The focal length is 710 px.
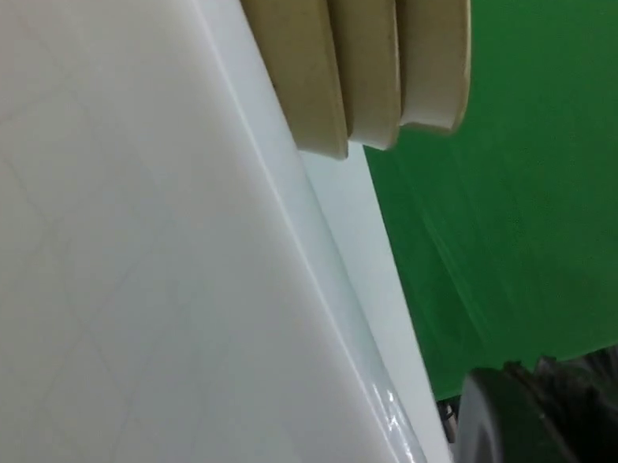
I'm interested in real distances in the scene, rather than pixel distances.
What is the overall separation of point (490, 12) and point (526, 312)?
364 mm

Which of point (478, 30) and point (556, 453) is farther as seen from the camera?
point (478, 30)

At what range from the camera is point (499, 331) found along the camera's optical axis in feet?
2.85

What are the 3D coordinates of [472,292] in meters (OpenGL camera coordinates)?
(0.187, -0.070, -0.832)

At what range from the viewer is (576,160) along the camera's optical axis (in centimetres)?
74.0

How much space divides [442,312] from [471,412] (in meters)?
0.75

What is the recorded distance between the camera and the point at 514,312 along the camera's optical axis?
853 mm

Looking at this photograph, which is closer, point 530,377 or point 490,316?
point 530,377

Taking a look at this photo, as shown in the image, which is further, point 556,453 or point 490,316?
point 490,316

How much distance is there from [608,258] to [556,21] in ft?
0.93

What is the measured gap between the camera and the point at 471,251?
80.1 cm

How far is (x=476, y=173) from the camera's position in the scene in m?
0.74

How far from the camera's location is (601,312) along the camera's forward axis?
0.85 metres

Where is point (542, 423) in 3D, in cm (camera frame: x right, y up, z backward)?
(3.1, -2.6, -9.9)

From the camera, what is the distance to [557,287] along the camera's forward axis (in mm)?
833

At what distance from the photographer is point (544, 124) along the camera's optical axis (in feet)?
2.35

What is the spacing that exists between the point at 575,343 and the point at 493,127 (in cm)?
32.0
